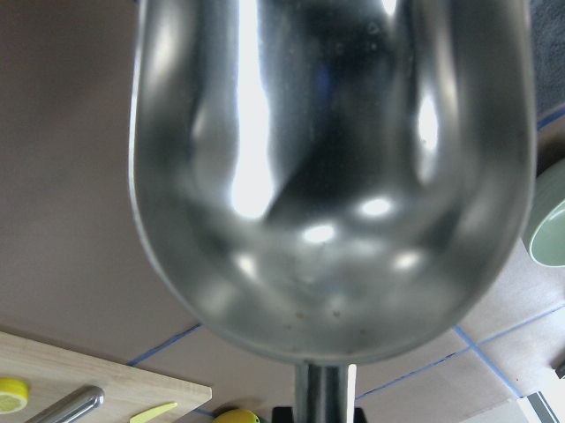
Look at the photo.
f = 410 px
Measured in 3D, the distance from the point at (461, 155) to the point at (327, 242) is two inches.
Comparing how far the point at (327, 242) and the point at (94, 274) are from the camera, the farther is the point at (94, 274).
Of the point at (172, 409) and the point at (326, 284), the one farther from the camera is the point at (172, 409).
The real-world distance between the point at (374, 320) and the point at (94, 274) is approximately thirteen inches.
From the viewpoint of this photo, the point at (327, 106) is five inches away.
Relative to the camera, the point at (374, 320) sits at a depth of four inches.
The point at (461, 155) sits five inches from the camera.
